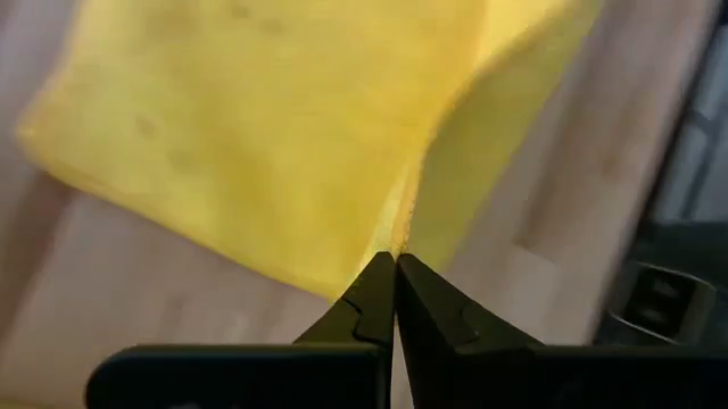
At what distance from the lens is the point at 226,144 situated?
6.45 inches

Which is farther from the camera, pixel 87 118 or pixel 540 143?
pixel 540 143

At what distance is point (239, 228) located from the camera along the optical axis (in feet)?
0.557

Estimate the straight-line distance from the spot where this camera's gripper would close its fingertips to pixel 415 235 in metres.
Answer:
0.093

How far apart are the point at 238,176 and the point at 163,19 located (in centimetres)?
7.1

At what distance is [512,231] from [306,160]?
5.29 inches

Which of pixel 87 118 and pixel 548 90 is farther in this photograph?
pixel 548 90

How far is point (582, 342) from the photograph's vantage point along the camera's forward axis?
258 mm

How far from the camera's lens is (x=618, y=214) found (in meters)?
0.259

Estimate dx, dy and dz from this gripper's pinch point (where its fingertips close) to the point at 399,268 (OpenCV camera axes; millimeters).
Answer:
(-2, -4, -16)

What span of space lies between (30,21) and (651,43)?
0.351m

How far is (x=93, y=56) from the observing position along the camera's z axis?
0.478 ft

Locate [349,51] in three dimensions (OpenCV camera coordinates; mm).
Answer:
(-8, -76, 178)

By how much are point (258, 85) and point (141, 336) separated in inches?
4.85

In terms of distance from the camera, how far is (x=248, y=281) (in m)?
0.175

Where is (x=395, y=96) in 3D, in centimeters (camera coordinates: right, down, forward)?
(1.4, -5.7, 18.8)

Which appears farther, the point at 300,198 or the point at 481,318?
the point at 300,198

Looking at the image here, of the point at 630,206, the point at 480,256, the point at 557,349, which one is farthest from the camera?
the point at 630,206

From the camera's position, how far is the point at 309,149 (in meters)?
0.177

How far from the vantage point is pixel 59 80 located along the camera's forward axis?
14.3 cm

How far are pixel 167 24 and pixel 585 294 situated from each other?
0.954 feet

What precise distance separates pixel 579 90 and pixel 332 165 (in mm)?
173

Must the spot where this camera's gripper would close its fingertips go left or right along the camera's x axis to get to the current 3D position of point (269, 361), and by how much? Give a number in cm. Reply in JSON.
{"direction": "left", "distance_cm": 1.9}

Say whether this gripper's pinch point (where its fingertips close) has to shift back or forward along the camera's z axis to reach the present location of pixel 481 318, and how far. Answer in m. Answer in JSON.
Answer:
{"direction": "back", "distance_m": 0.043}

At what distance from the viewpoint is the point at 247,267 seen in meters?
0.174

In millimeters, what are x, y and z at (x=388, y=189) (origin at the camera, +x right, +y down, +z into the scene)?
(11, -10, 191)

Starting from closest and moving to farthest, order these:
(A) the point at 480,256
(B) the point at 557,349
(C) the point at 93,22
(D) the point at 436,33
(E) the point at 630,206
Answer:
(B) the point at 557,349
(C) the point at 93,22
(D) the point at 436,33
(A) the point at 480,256
(E) the point at 630,206
